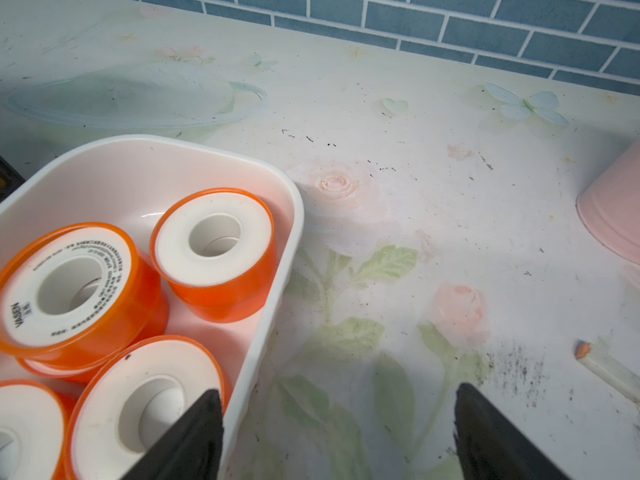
Q1. If the gripper were to line up with the orange tape roll at [214, 234], would it shift left or right?
A1. left

Q2. Suppose you drive the end effector forward by 0.03 meters. Would you still come up short of the orange sealing-tape roll at [151, 382]? Reply YES or NO.
A2. YES

Q3. How far does the TCP still need to travel forward to reach the level of the orange tape roll at [214, 234] (m)?
A3. 0.114

